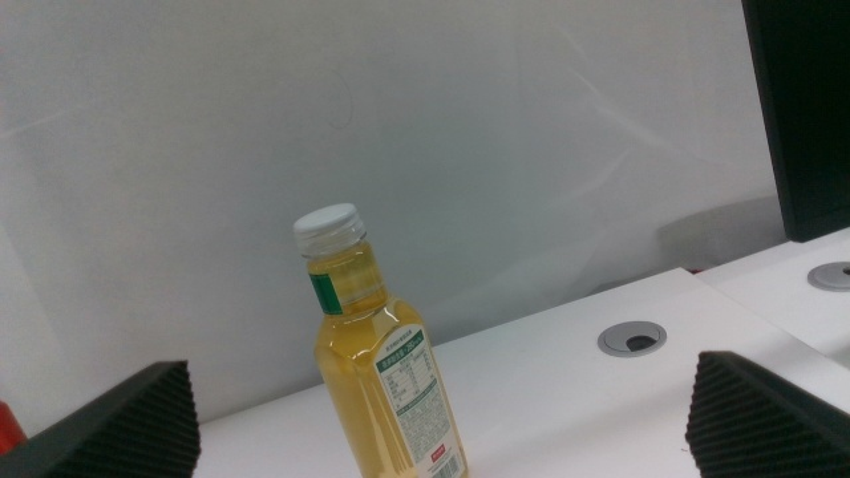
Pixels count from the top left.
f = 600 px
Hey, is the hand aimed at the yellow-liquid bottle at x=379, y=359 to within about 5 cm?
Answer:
no
